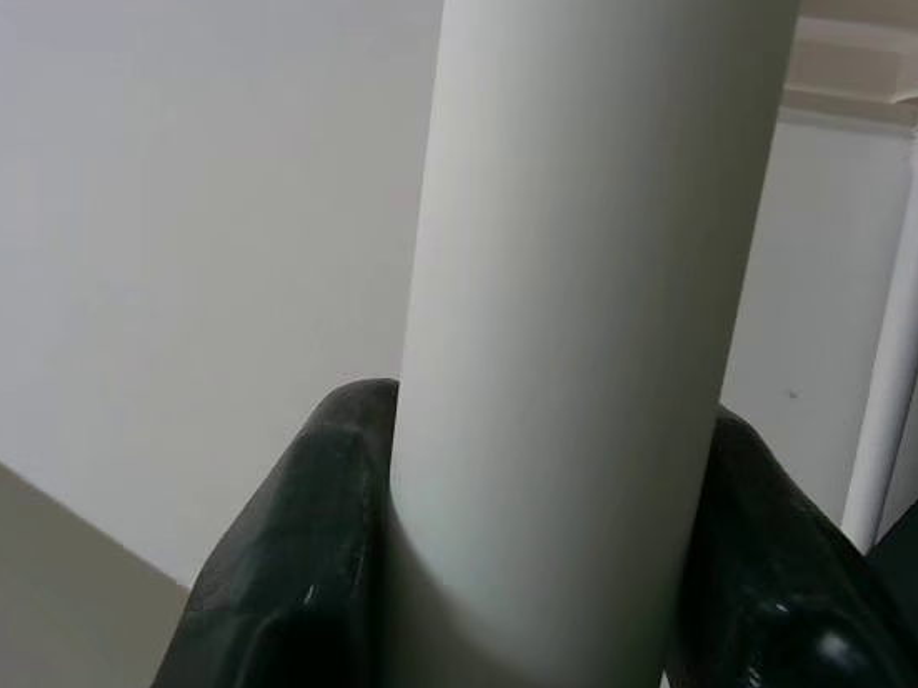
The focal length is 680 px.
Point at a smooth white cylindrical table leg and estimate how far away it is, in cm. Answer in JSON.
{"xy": [612, 74], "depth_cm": 5.7}
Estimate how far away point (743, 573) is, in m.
0.06
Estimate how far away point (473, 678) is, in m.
0.06
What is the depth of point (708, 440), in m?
0.07
